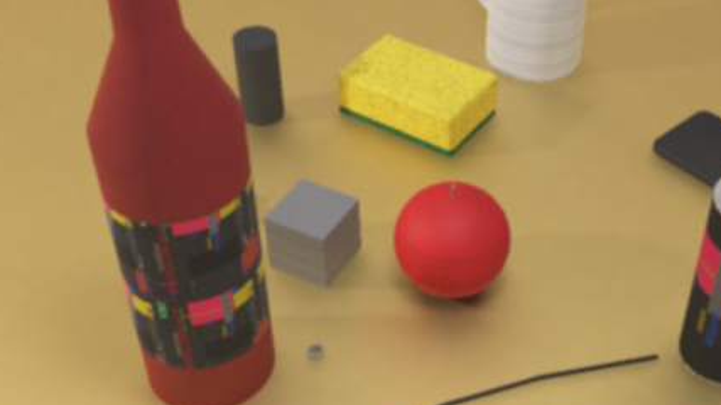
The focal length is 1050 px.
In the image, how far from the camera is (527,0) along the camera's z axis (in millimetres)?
818

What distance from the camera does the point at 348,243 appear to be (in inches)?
27.83

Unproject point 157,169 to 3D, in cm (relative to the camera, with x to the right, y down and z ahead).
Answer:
(-9.4, -1.6, 50.7)

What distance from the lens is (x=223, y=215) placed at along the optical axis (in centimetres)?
54.0

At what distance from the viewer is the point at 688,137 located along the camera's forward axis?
2.596 feet

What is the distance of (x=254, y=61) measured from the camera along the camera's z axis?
31.21 inches

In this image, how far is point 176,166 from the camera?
50.7cm

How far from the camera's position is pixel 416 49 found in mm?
839

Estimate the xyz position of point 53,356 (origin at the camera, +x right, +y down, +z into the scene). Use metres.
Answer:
(-0.185, 0.093, 0.668)

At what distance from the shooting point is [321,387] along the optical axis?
640 mm
